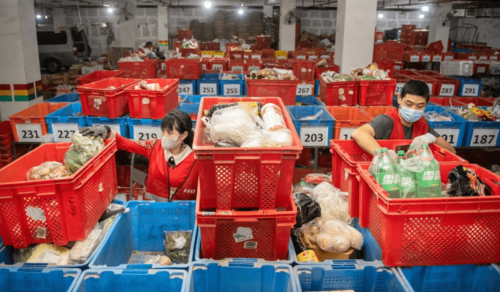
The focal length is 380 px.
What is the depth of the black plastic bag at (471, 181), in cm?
221.9
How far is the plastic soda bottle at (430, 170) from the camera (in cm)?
215.6
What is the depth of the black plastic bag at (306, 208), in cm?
270.5
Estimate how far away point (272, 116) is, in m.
2.248
